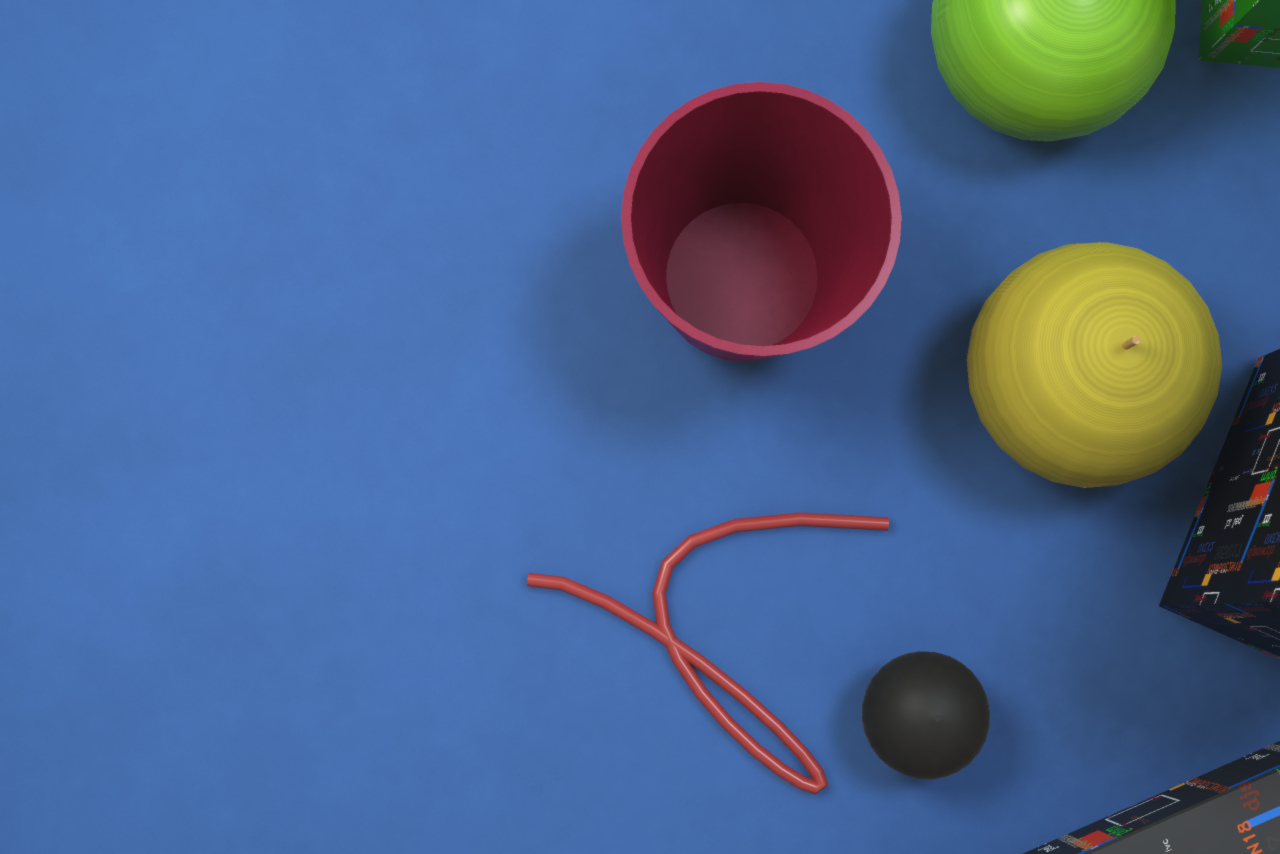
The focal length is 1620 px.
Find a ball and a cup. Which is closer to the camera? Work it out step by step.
Ball: at (925, 715), depth: about 52.8 cm
Cup: at (760, 220), depth: about 58.7 cm
Depths: 52.8 < 58.7
Answer: ball
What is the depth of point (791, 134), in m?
0.530
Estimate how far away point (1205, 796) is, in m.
0.536
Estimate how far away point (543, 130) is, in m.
0.595
